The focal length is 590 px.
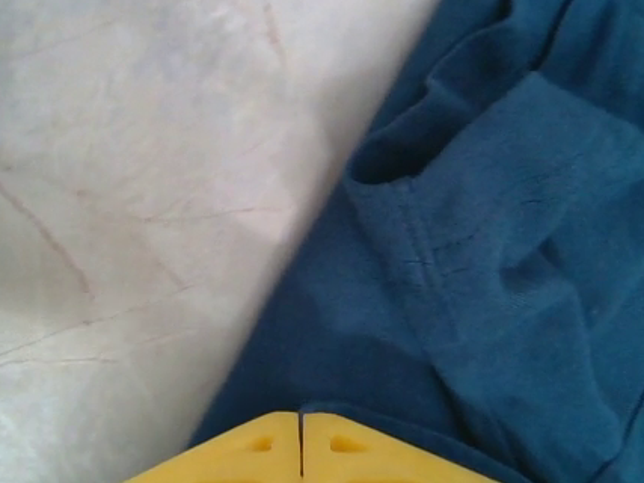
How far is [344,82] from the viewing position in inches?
4.65

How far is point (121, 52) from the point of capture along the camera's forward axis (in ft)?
0.303

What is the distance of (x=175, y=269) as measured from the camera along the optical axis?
109mm

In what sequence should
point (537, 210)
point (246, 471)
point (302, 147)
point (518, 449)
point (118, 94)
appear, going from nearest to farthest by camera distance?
point (246, 471) → point (118, 94) → point (302, 147) → point (537, 210) → point (518, 449)

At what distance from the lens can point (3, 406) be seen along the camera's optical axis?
9.7 centimetres

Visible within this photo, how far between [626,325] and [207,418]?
5.99 inches

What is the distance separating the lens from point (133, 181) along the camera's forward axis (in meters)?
0.100

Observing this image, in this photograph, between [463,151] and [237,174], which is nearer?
[237,174]

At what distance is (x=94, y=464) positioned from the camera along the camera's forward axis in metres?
0.110

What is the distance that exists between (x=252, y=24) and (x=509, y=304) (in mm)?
93

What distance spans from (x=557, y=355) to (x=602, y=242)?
37 millimetres

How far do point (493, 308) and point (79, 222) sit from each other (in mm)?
99

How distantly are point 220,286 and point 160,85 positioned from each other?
40mm

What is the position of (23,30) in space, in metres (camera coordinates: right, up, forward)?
(-0.044, 0.031, 0.084)

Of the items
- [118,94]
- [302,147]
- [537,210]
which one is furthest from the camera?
[537,210]

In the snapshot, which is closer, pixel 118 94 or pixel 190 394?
pixel 118 94

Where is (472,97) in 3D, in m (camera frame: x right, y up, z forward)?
(0.035, 0.033, 0.136)

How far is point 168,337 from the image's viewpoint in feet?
0.366

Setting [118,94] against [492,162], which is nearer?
[118,94]

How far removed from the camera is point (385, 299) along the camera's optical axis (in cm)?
13.7

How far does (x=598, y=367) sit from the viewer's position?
7.86 inches

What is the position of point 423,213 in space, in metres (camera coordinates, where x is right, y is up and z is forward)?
(0.022, 0.006, 0.130)

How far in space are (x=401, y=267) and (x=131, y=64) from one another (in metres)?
0.072
